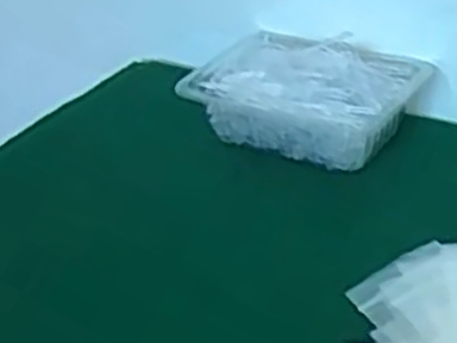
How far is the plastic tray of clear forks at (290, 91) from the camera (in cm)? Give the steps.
Endpoints: (190, 71), (399, 124)
Physical span ≈ 17.6 cm
Span in pixels = √((399 - 190)² + (124 - 71)²) = 216 px
Focal length ≈ 910 px
Distance from the camera = focal length × physical span / span in pixels = 910 × 17.6 / 216 = 74.1 cm
